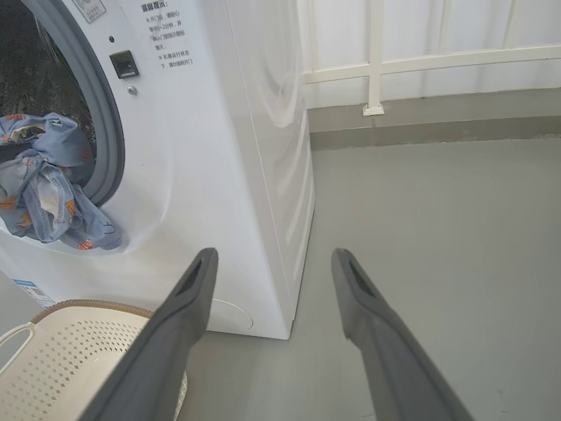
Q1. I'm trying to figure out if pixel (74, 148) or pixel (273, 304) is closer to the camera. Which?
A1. pixel (74, 148)

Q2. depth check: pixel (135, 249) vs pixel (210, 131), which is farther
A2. pixel (135, 249)

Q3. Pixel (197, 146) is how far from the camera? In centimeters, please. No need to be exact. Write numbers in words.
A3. twenty-six centimetres

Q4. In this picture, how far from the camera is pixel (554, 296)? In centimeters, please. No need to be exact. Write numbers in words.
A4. forty-seven centimetres

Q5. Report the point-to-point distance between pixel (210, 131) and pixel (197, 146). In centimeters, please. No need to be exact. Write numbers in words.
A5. two centimetres

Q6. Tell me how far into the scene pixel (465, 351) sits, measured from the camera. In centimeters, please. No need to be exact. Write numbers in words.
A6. forty-three centimetres

